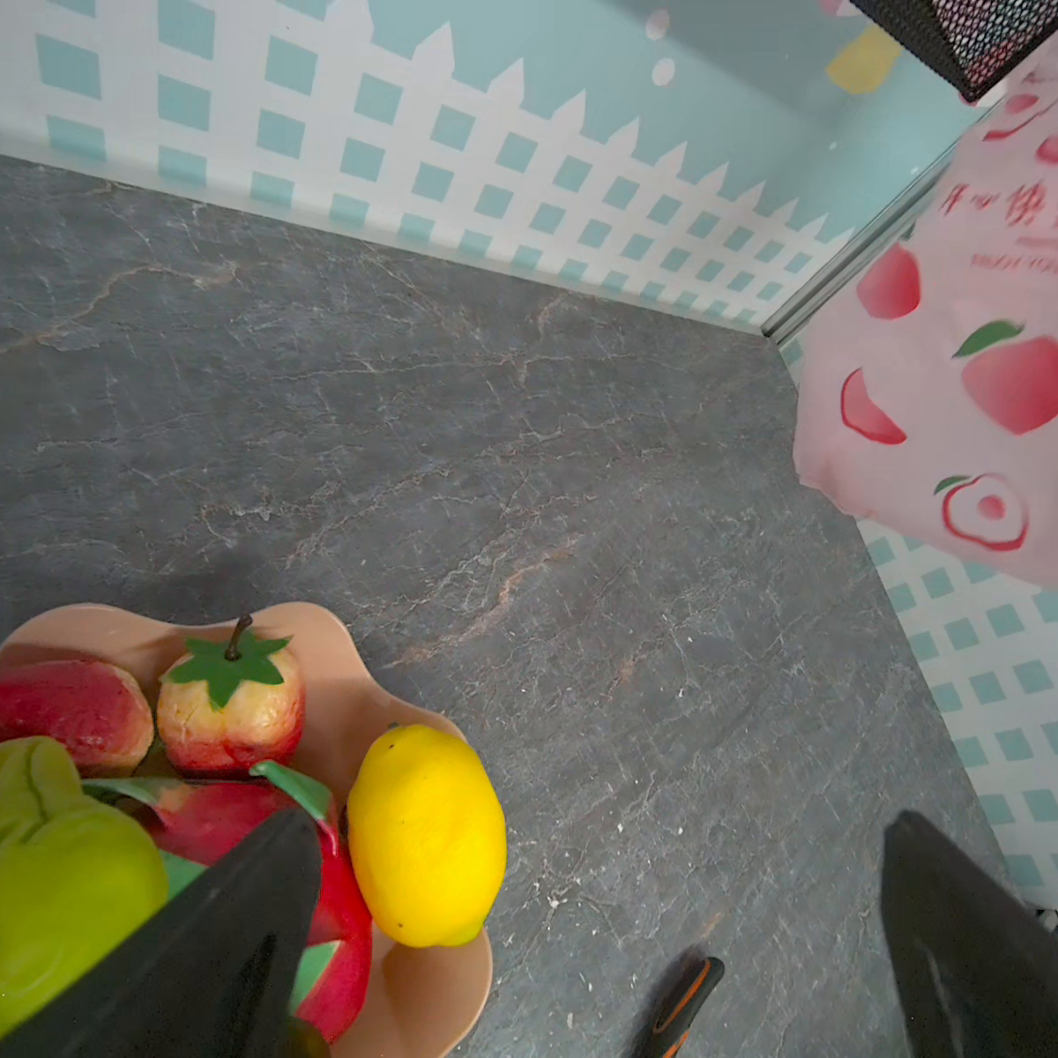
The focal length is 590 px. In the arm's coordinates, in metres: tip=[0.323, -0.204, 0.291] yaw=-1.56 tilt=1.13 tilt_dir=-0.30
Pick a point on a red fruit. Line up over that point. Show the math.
Red fruit: at (79, 703)
Spot straight below the gripper: (286, 901)
Error right in the image ≈ -0.097 m
Error up in the image ≈ 0.056 m
Image right, in the arm's axes = (cos(yaw), sin(yaw)) = (cos(-1.56), sin(-1.56)) = (0.011, -1.000)
Image up, in the arm's axes = (-sin(yaw), cos(yaw)) = (1.000, 0.011)
Move = error right × image right + error up × image up = -0.097 × (0.011, -1.000) + 0.056 × (1.000, 0.011) = (0.055, 0.098) m
New position = tip + move = (0.323, -0.204) + (0.055, 0.098) = (0.378, -0.106) m
Length of the move = √(0.055² + 0.098²) = 0.112 m
Lined up already (within 0.02 m)? 0.112 ≥ 0.02, so no
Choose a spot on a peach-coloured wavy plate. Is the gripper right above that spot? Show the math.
Peach-coloured wavy plate: at (426, 1001)
Spot straight below the gripper: (286, 901)
Error right in the image ≈ 0.060 m
Error up in the image ≈ -0.037 m
Image right, in the arm's axes = (cos(yaw), sin(yaw)) = (cos(-1.56), sin(-1.56)) = (0.011, -1.000)
Image up, in the arm's axes = (-sin(yaw), cos(yaw)) = (1.000, 0.011)
Move = error right × image right + error up × image up = 0.060 × (0.011, -1.000) + (-0.037) × (1.000, 0.011) = (-0.036, -0.060) m
New position = tip + move = (0.323, -0.204) + (-0.036, -0.060) = (0.287, -0.264) m
Length of the move = √((-0.036)² + (-0.060)²) = 0.070 m
Lined up (within 0.02 m)? 0.070 ≥ 0.02, so no
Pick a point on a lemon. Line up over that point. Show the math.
Lemon: at (426, 817)
Spot straight below the gripper: (286, 901)
Error right in the image ≈ 0.029 m
Error up in the image ≈ 0.025 m
Image right, in the arm's axes = (cos(yaw), sin(yaw)) = (cos(-1.56), sin(-1.56)) = (0.011, -1.000)
Image up, in the arm's axes = (-sin(yaw), cos(yaw)) = (1.000, 0.011)
Move = error right × image right + error up × image up = 0.029 × (0.011, -1.000) + 0.025 × (1.000, 0.011) = (0.025, -0.029) m
New position = tip + move = (0.323, -0.204) + (0.025, -0.029) = (0.348, -0.233) m
Length of the move = √(0.025² + (-0.029)²) = 0.038 m
Lined up already (within 0.02 m)? 0.038 ≥ 0.02, so no
